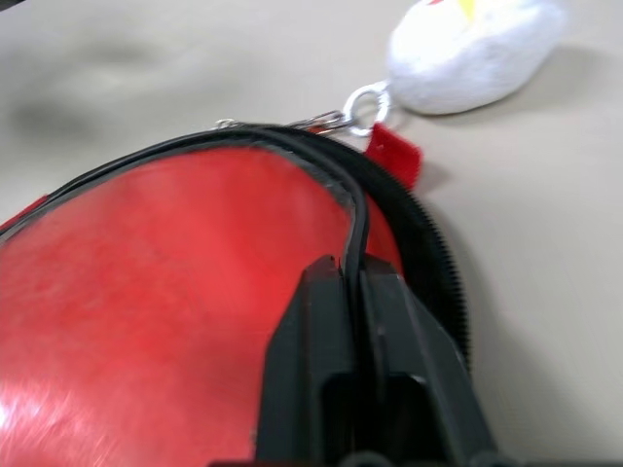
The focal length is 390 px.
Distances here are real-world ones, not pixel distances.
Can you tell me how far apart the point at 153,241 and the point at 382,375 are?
4.20 inches

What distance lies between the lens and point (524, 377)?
10.1 centimetres

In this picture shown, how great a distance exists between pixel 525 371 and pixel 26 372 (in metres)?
0.150

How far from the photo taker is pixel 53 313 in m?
0.134

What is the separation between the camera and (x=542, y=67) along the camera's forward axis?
0.571 ft

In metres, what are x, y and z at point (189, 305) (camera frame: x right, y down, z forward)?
(-0.036, 0.023, 0.119)

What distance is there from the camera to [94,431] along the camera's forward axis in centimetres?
10.5

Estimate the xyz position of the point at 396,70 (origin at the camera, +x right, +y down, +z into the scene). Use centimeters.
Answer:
(3.9, -7.0, 16.6)

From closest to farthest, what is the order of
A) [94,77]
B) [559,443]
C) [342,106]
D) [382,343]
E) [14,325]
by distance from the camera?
[382,343]
[559,443]
[14,325]
[342,106]
[94,77]

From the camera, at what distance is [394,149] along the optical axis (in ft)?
0.516

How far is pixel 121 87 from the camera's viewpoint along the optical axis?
11.37 inches

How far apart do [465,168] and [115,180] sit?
0.156 m

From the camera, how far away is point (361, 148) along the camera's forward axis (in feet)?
0.564

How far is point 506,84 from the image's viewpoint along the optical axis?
0.157 metres

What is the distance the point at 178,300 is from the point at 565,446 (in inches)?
4.36

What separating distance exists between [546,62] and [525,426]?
161 mm

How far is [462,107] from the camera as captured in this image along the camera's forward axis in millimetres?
164

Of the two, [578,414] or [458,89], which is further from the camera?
[458,89]

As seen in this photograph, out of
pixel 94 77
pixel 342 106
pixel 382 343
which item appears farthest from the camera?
pixel 94 77

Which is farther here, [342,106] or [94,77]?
[94,77]

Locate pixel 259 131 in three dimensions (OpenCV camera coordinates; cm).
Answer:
(-1.9, -4.1, 15.7)

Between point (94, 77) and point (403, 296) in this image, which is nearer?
point (403, 296)
